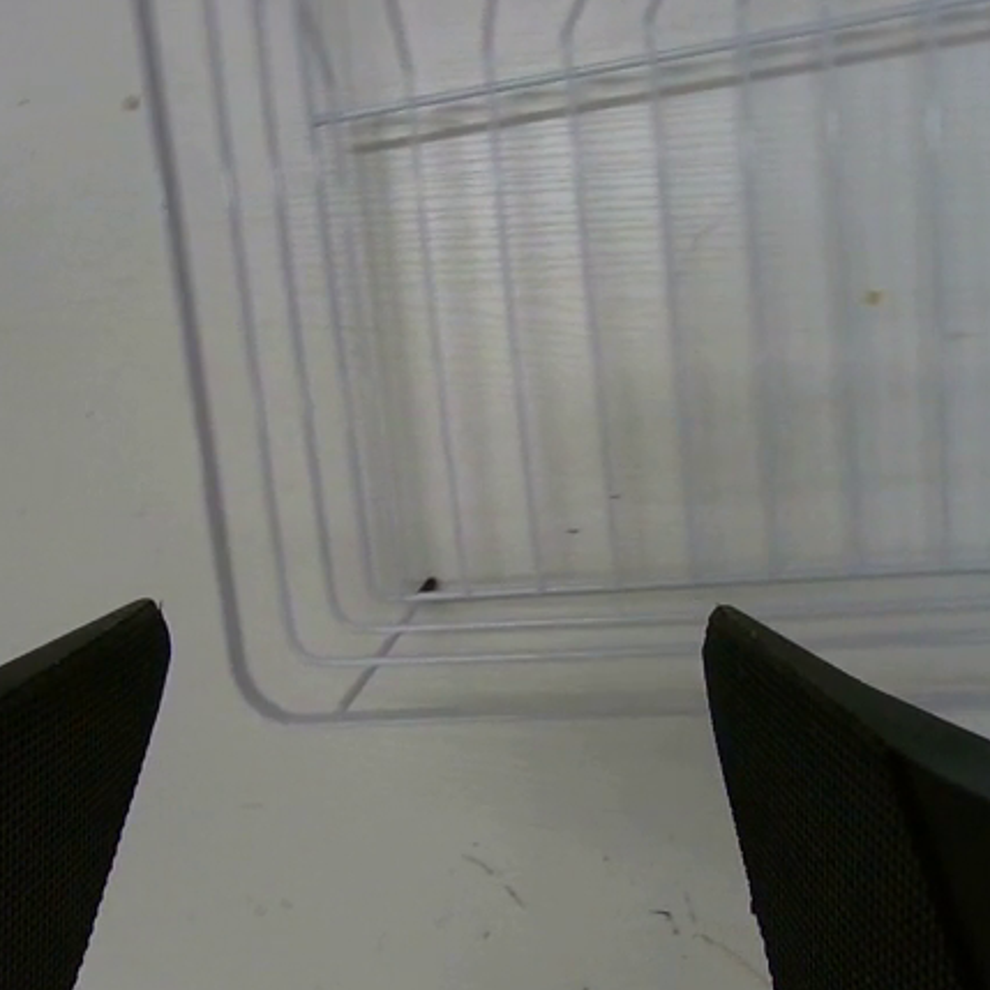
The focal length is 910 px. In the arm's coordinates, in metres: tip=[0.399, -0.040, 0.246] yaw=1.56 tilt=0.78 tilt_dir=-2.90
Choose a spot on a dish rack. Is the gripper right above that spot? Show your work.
Dish rack: at (628, 291)
Going straight down, the gripper lands at: (596, 489)
Offset right in the image ≈ 0.011 m
Offset up in the image ≈ 0.079 m
Image right, in the arm's axes = (cos(yaw), sin(yaw)) = (cos(1.56), sin(1.56)) = (0.011, 1.000)
Image up, in the arm's axes = (-sin(yaw), cos(yaw)) = (-1.000, 0.011)
Move = offset right × image right + offset up × image up = 0.011 × (0.011, 1.000) + 0.079 × (-1.000, 0.011) = (-0.079, 0.012) m
Target = tip + move = (0.399, -0.040) + (-0.079, 0.012) = (0.320, -0.028) m
Distance to move = √((-0.079)² + 0.012²) = 0.080 m
Lined up (within 0.02 m)? 0.080 ≥ 0.02, so no
